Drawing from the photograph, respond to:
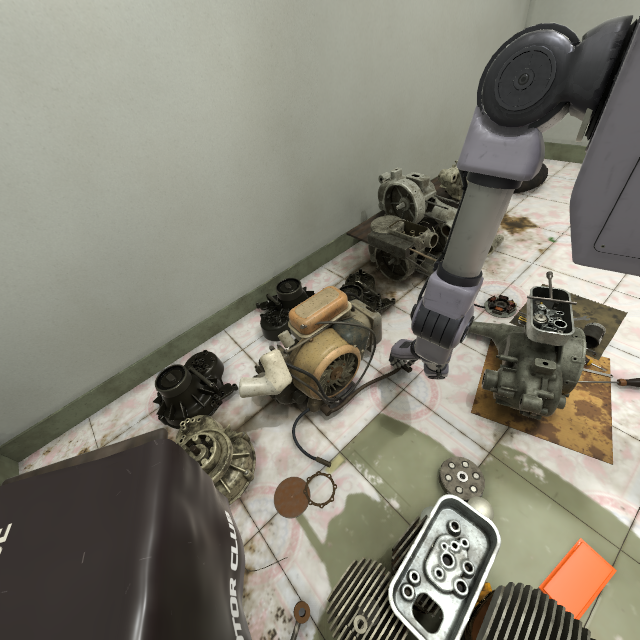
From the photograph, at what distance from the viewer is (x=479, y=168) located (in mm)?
398

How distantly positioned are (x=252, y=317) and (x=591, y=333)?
1.282 metres

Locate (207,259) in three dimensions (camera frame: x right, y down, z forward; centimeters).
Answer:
(-44.0, -23.6, 121.6)

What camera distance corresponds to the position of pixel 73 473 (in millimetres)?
488

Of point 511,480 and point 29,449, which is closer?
point 511,480

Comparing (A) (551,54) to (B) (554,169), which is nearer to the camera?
(A) (551,54)

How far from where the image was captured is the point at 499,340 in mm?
1056

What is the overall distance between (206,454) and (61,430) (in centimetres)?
70.0

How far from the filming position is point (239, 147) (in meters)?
1.098

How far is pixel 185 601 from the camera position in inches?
16.22

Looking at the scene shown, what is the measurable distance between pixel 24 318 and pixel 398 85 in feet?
5.621

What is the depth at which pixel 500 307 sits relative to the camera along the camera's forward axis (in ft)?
3.985

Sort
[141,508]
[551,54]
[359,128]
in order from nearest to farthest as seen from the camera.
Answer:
[551,54], [141,508], [359,128]

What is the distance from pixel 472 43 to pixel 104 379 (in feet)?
7.700

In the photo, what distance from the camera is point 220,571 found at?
0.529 meters

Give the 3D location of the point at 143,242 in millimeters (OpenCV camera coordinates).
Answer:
(-590, -259, 1039)

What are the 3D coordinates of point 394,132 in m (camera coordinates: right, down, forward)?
(0.371, -0.933, 1.547)

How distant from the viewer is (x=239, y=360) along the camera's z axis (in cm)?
127.1

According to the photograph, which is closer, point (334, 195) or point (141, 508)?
point (141, 508)

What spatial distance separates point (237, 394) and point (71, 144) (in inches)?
34.74

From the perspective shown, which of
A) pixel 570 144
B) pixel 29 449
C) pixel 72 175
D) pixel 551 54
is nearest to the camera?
pixel 551 54

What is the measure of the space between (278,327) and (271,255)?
1.168 feet

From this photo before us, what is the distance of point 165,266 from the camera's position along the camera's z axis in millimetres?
1123
